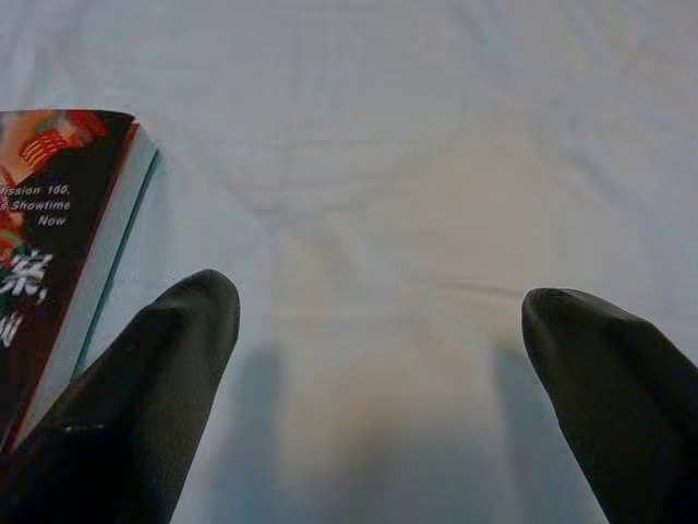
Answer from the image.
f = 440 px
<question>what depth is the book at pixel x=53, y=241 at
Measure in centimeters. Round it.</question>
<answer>16 cm.</answer>
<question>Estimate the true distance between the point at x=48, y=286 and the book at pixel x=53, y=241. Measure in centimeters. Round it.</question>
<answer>Somewhere around 2 cm.</answer>
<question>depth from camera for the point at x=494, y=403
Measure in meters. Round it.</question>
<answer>Approximately 0.13 m.</answer>
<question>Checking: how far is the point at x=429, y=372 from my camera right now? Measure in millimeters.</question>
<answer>It's 140 mm away.</answer>
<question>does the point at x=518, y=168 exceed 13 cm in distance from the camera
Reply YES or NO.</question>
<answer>YES</answer>
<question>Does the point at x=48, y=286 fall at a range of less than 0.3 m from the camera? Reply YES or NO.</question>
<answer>YES</answer>
